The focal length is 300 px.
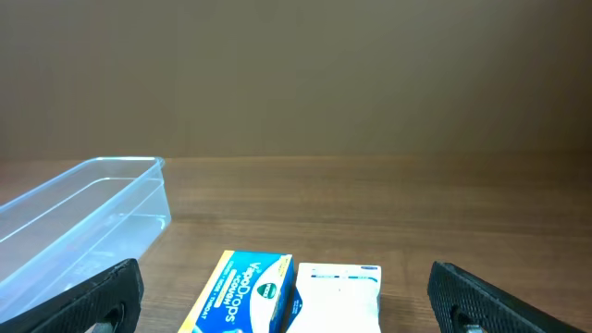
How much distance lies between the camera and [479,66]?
52.1 cm

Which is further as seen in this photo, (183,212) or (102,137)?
(102,137)

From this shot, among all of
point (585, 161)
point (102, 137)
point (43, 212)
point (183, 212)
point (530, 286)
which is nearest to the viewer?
point (530, 286)

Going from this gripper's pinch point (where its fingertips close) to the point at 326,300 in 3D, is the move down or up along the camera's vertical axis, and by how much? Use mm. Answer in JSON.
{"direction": "down", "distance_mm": 81}

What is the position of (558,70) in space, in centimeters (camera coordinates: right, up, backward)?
(45.4, 16.2, -50.9)

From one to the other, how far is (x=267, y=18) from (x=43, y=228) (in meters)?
0.459

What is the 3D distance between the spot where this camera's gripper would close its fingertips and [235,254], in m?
0.260

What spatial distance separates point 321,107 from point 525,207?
367mm

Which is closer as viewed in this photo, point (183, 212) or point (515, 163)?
point (183, 212)

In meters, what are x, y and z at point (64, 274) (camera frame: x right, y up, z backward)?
(-0.221, -0.105, -0.286)

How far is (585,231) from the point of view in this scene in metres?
0.370

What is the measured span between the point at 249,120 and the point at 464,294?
0.578m

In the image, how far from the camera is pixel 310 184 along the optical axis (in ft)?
1.734

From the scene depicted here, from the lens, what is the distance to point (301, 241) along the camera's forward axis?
0.392 meters

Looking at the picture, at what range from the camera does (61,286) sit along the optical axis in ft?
0.926

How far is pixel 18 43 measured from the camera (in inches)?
24.26

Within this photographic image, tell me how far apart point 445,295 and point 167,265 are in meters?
0.358

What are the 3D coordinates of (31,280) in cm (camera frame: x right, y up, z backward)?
(-22.3, -9.9, -25.4)

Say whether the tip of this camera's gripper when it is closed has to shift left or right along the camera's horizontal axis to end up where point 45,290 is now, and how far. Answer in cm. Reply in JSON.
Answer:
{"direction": "left", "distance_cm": 22.2}

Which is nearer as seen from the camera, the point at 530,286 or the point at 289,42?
the point at 530,286

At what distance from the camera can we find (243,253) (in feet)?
1.110

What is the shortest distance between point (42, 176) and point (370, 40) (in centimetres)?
73.2

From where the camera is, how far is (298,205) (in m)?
0.470

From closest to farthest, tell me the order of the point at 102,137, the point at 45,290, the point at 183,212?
1. the point at 45,290
2. the point at 183,212
3. the point at 102,137

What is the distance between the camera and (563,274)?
0.315 m

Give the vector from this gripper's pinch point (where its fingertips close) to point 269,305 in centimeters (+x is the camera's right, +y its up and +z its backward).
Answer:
(-2.1, -9.1, -17.3)

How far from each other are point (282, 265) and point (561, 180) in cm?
47.7
